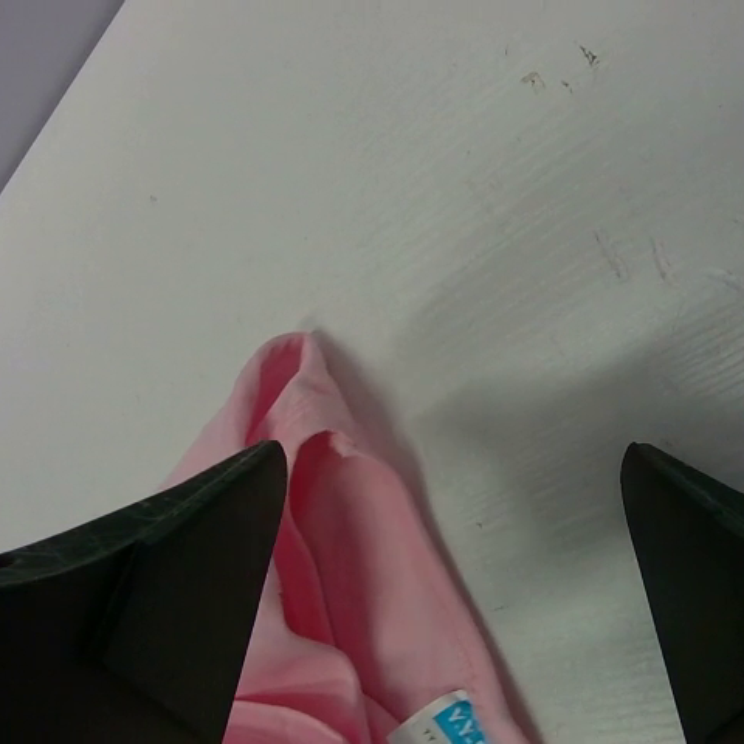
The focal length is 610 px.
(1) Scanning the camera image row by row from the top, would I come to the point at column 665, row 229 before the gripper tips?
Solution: yes
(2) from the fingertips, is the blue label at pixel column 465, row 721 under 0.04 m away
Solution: no
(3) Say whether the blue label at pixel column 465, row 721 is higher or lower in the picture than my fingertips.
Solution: lower
